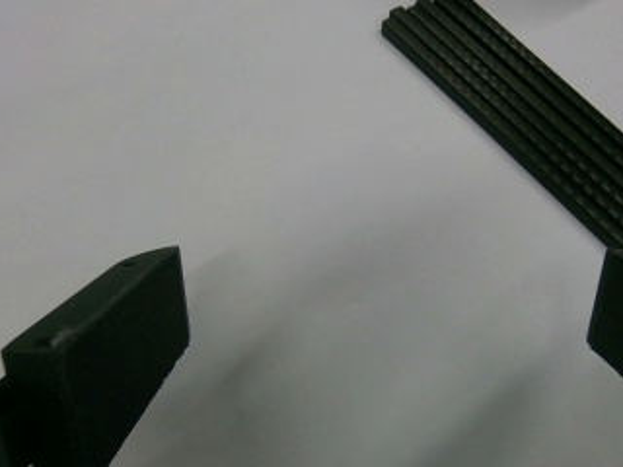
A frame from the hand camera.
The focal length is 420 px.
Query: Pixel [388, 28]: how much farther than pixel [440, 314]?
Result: About 1.9 in.
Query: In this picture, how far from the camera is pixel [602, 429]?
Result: About 3.9 in.
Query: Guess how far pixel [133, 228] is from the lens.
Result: About 5.2 in.
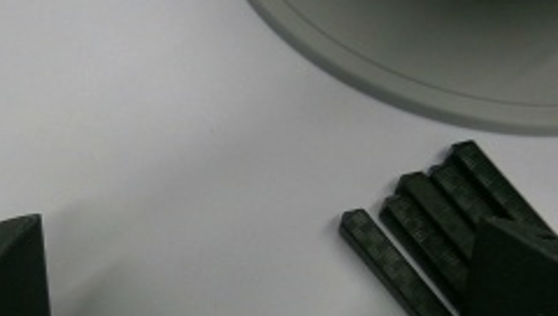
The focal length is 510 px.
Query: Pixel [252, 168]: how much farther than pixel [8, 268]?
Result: About 1.8 in.
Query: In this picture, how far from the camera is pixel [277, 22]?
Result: About 5.2 in.
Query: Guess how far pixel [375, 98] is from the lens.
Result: About 5.1 in.
